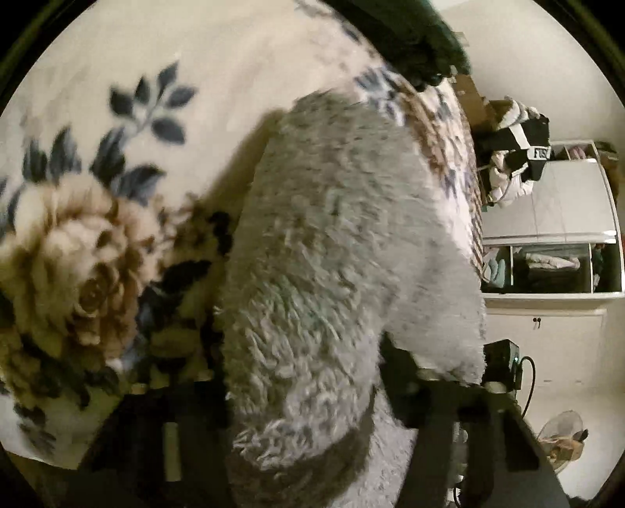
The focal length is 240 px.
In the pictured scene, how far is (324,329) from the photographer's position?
0.222ft

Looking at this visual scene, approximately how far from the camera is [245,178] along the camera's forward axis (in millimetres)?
134

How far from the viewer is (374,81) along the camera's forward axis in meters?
0.195

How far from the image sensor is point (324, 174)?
8.3cm

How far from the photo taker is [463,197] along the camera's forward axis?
1.211ft

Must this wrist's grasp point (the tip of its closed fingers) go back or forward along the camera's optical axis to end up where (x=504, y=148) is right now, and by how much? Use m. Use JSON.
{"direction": "forward", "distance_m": 0.891}

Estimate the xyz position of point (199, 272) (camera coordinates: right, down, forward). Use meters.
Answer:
(-0.067, 0.004, 0.127)

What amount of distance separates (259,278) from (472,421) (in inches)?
3.37

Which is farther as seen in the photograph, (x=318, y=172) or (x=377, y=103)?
(x=377, y=103)

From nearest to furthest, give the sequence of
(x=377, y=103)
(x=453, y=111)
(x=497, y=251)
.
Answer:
(x=377, y=103) → (x=453, y=111) → (x=497, y=251)

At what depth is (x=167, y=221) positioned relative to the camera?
11.2 centimetres

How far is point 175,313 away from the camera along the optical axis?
11.8 cm

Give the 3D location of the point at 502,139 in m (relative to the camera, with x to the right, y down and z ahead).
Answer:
(1.199, -0.810, 1.018)

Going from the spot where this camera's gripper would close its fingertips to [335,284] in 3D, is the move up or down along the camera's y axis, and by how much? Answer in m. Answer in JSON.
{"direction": "up", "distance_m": 0.029}

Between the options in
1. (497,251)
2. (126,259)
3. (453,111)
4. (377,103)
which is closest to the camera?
(126,259)

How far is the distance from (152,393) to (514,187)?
5.932 feet

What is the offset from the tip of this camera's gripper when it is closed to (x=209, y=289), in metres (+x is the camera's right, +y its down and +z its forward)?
(-0.062, -0.021, 0.001)

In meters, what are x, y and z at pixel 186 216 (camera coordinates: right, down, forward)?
(-0.072, -0.028, 0.118)

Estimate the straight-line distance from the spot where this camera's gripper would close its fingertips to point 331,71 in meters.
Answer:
0.202

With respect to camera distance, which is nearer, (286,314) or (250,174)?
(286,314)

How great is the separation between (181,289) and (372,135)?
0.127 m

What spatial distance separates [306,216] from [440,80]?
1.279 feet

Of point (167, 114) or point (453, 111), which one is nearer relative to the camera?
point (167, 114)

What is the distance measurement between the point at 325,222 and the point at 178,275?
0.093m

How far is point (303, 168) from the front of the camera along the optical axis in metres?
0.086

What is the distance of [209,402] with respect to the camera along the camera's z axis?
0.064 m

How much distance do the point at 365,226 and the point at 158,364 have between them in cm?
13.3
